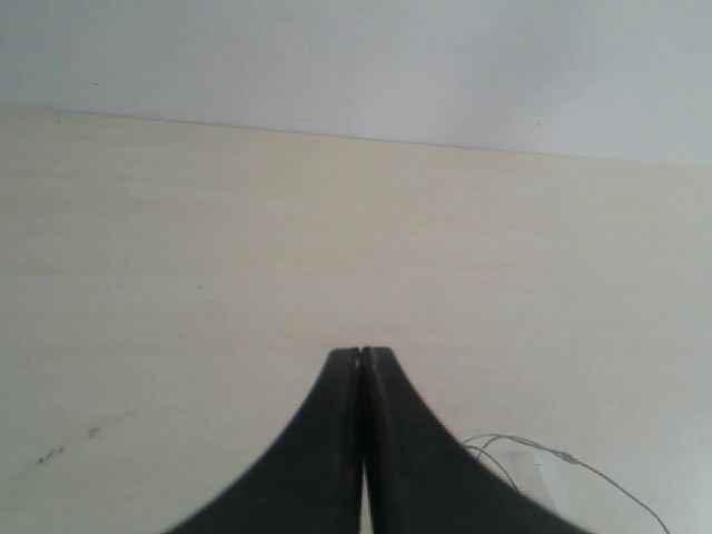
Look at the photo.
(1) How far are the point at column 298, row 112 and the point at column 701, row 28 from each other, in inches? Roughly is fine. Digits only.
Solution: 19
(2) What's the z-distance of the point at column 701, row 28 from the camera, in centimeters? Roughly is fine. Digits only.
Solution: 65
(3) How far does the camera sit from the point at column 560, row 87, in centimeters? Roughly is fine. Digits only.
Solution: 68
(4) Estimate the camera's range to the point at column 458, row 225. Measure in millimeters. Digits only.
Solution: 594
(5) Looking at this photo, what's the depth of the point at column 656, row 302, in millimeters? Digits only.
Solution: 571
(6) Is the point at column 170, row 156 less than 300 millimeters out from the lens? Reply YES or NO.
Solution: NO
